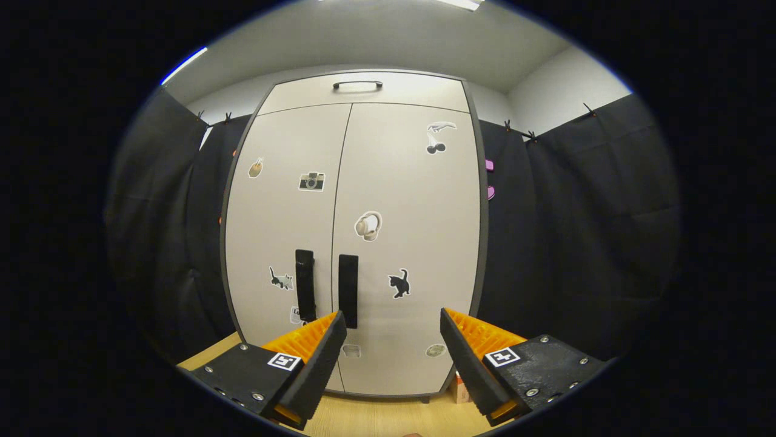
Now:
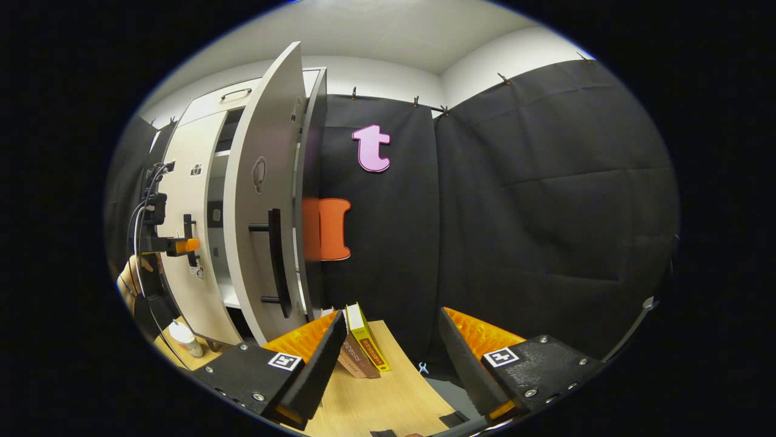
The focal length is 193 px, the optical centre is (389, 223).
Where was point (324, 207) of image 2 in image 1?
hidden
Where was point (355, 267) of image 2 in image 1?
hidden
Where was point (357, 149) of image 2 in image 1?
hidden
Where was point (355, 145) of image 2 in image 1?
hidden
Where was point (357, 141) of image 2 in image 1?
hidden
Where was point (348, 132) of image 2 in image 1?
hidden
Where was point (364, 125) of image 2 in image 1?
hidden
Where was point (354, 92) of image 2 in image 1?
hidden
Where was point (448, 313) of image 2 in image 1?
on the gripper
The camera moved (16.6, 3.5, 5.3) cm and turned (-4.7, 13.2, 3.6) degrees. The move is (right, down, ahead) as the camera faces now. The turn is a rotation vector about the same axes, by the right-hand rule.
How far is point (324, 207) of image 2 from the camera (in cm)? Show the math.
Match in image 1: hidden, so can't triangulate
Estimated depth: about 71.5 cm
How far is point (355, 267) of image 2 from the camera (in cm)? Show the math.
Match in image 1: hidden, so can't triangulate
Estimated depth: about 78.8 cm
